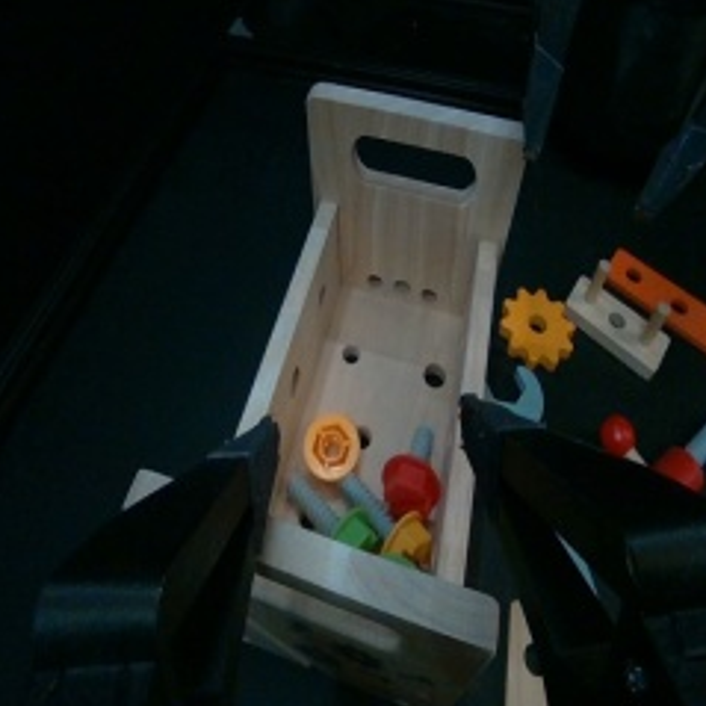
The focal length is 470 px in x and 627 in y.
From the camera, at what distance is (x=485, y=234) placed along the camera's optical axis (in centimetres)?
30.0

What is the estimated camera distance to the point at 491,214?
0.29 m

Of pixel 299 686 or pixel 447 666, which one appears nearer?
pixel 447 666

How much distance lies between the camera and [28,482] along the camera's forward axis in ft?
1.03

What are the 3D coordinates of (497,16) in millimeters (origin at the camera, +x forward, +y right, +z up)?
(566, 179, 313)

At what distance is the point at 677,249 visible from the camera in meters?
0.40

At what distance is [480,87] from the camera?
0.49 m

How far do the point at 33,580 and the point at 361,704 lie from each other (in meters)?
0.21

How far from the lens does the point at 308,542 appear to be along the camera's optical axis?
15.8 cm

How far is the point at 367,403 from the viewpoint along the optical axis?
1.087 feet

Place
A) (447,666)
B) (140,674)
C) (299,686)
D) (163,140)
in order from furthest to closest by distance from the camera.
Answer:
1. (163,140)
2. (299,686)
3. (447,666)
4. (140,674)

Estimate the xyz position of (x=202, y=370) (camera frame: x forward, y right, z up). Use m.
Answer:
(0.353, -0.114, -0.010)

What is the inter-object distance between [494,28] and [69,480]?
0.57m

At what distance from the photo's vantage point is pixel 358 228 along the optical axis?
32.7 cm

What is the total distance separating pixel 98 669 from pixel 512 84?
54.3 centimetres

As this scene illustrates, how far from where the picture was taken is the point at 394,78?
0.50 m

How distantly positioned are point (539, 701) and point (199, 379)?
0.891 feet

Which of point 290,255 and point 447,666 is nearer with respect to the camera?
point 447,666

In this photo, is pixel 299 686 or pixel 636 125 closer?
pixel 299 686

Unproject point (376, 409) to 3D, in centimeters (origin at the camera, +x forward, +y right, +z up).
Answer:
(32.9, 1.7, -3.0)

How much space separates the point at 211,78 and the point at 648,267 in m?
0.46

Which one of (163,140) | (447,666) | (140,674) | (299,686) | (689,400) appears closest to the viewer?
(140,674)

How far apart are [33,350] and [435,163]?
36.7 centimetres
